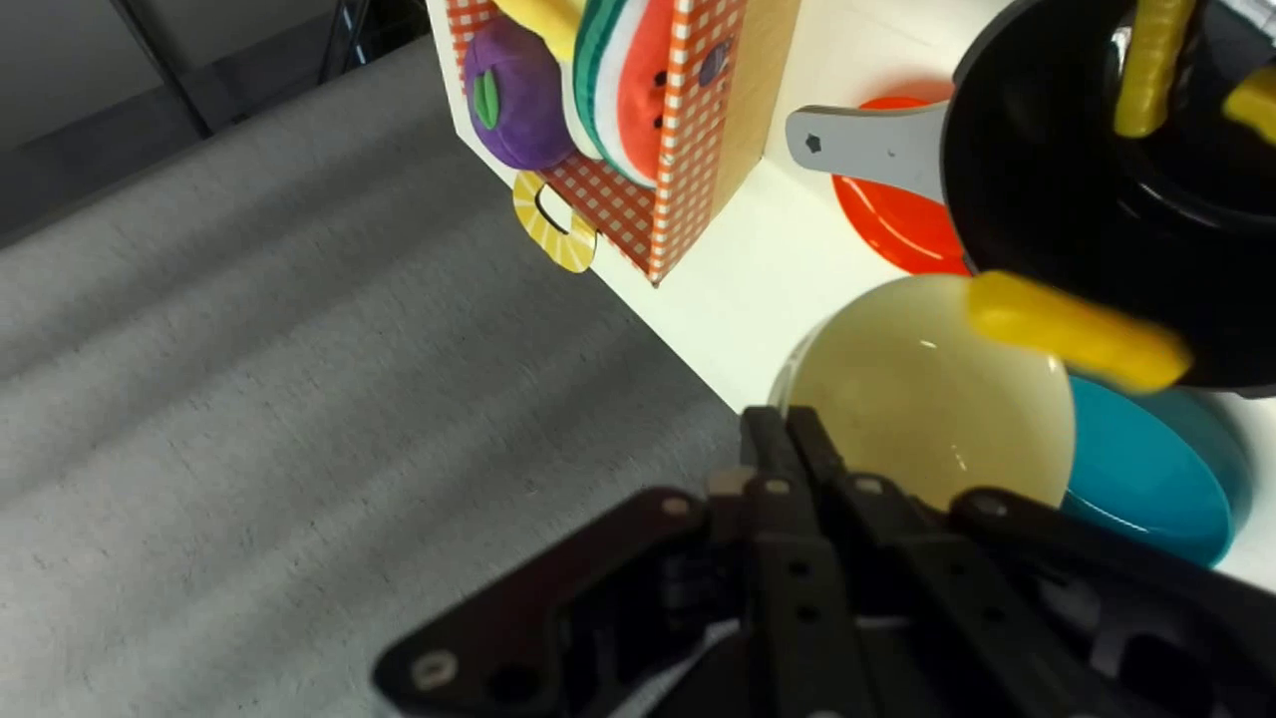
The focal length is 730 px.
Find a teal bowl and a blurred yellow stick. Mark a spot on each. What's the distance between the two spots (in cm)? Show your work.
Teal bowl: pixel (1146, 480), depth ≈ 33.1 cm
Blurred yellow stick: pixel (1082, 334), depth ≈ 18.1 cm
Difference in the image plane ≈ 13.4 cm
Depth difference = 33.1 - 18.1 = 15.0 cm
Straight-line distance = sqrt(difference in the image plane^2 + depth difference^2) = sqrt(13.4^2 + 15.0^2) = 20.1 cm
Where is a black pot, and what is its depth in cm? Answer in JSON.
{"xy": [1046, 219], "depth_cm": 24.2}
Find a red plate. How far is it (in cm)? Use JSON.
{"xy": [903, 224], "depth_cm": 35.9}
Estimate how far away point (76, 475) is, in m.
0.99
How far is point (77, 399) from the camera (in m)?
1.04
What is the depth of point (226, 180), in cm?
126.1
